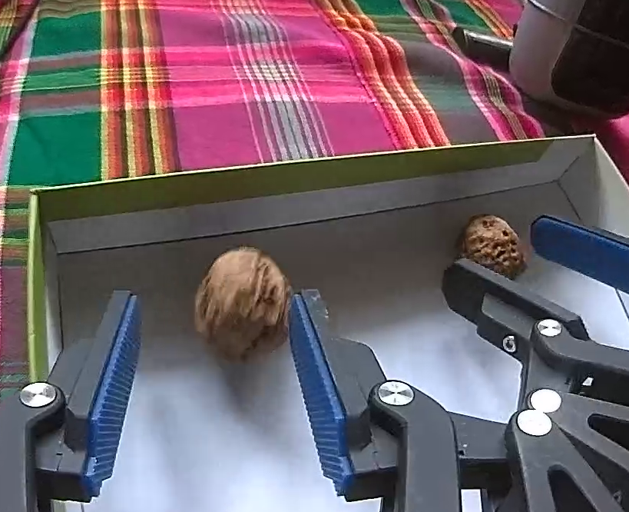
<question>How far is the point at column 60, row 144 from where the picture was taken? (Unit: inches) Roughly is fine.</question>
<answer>6 inches</answer>
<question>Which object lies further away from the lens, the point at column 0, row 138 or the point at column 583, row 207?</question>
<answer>the point at column 583, row 207</answer>
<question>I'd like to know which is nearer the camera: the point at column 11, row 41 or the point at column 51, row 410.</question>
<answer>the point at column 51, row 410</answer>
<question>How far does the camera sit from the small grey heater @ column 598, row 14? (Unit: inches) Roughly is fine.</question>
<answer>8 inches</answer>
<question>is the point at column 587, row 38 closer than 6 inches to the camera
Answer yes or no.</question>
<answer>no</answer>
